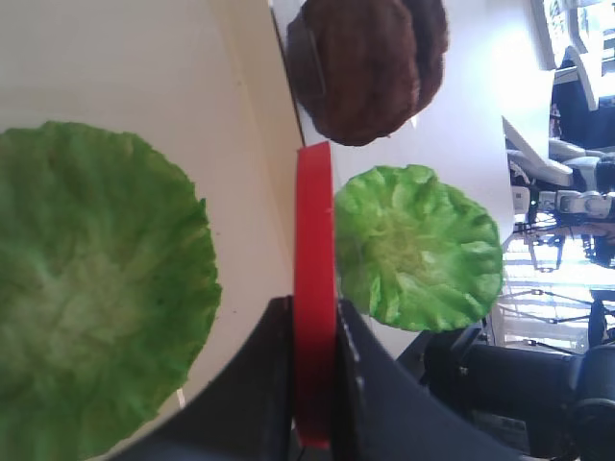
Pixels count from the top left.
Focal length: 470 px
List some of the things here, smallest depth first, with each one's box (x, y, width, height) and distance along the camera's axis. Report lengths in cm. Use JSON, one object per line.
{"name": "green lettuce leaf", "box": [0, 122, 221, 339], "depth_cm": 17.9}
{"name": "brown burger patty", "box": [287, 0, 157, 146], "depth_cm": 25.4}
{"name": "green lettuce leaf", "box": [335, 165, 168, 166], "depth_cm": 30.6}

